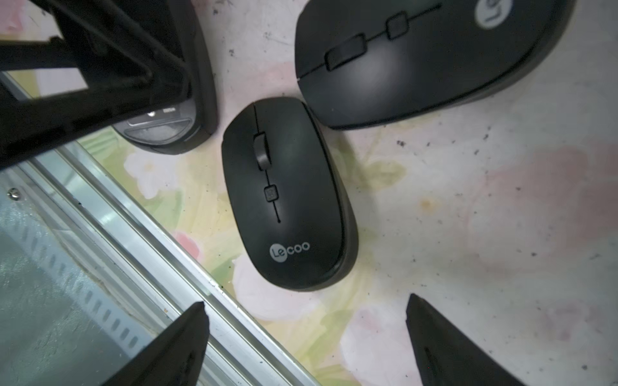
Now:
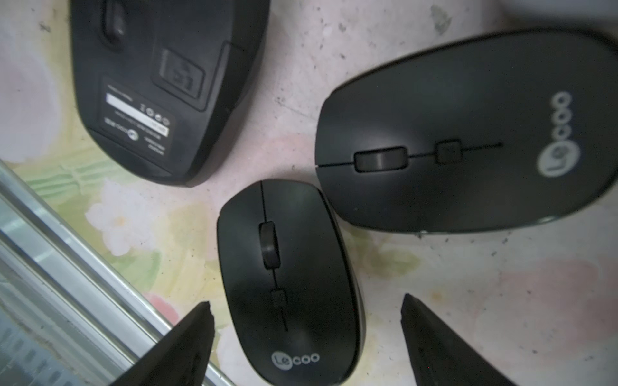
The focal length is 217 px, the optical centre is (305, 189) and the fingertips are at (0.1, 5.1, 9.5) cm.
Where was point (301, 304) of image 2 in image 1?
[291, 197]
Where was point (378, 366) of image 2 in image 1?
[377, 284]
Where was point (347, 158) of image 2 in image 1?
[319, 60]
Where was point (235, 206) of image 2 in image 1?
[234, 126]
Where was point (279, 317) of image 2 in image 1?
[272, 211]
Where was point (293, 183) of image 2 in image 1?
[280, 99]
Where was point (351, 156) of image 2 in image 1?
[322, 57]
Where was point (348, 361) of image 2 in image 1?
[336, 246]
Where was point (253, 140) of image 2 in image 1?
[248, 75]
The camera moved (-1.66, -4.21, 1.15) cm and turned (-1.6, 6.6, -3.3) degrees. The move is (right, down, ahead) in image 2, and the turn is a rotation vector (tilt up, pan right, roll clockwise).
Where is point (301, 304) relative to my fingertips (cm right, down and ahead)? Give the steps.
Match in image 1: (291, 197)
Lens distortion: small
Without the rotation = (291, 197) rotated by (1.6, -6.6, 3.3) degrees = (265, 189)
Disparity in y = 189 - 304 = -115 px
Pixels from centre = 189 - 189 = 0 px
Depth = (focal length · move down - pixels from centre · move ahead) / disparity = (217 · (-4.21) - 0 · 1.15) / (-115) = (-913.57 - 0) / (-115) = -913.57 / (-115) = 7.9 cm
Right of the camera ≈ -0.1 cm
Down from the camera ≈ 3.9 cm
From the fingertips = (right, down, depth) - fingertips = (-0.1, 3.9, 7.9) - (0.1, 5.1, 9.5) = (-0.2, -1.2, -1.6) cm
Between the fingers? maybe
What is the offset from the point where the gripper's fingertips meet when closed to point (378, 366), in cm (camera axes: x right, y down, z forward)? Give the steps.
Match in image 1: (377, 284)
Lens distortion: small
Without the rotation = (377, 284) rotated by (1.6, -6.6, 3.3) degrees = (344, 277)
Disparity in y = 277 - 366 = -89 px
Pixels from centre = 277 - 189 = 88 px
Depth = (focal length · move down - pixels from centre · move ahead) / disparity = (217 · (-4.21) - 88 · 1.15) / (-89) = (-913.57 - 101.2) / (-89) = -1014.77 / (-89) = 11.4 cm
Right of the camera ≈ 3.9 cm
Down from the camera ≈ 8.7 cm
From the fingertips = (right, down, depth) - fingertips = (3.9, 8.7, 11.4) - (0.1, 5.1, 9.5) = (3.8, 3.6, 1.9) cm
Between the fingers? no
